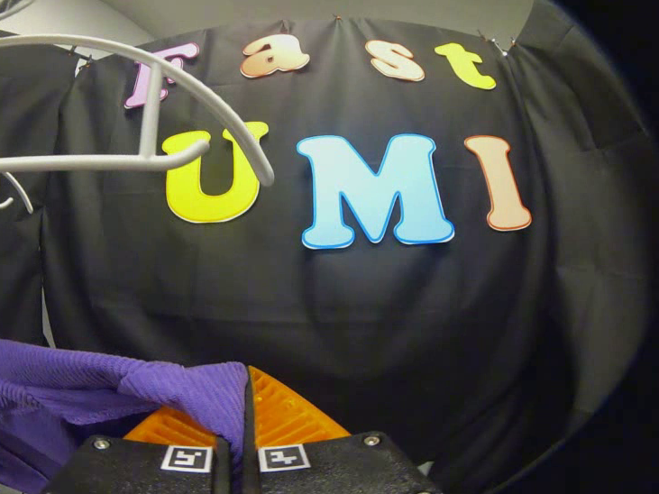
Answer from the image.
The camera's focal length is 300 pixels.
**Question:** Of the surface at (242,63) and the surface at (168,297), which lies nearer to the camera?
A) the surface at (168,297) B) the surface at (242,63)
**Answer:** A)

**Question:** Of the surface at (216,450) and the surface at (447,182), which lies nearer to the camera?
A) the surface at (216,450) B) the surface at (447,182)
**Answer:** A)

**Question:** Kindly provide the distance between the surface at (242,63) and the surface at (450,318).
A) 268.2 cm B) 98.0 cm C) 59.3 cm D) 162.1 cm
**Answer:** B)

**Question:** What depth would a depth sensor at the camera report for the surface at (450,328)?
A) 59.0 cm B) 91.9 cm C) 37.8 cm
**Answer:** A)

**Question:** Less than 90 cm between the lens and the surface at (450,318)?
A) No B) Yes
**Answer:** B)

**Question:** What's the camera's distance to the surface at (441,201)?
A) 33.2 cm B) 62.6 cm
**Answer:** B)

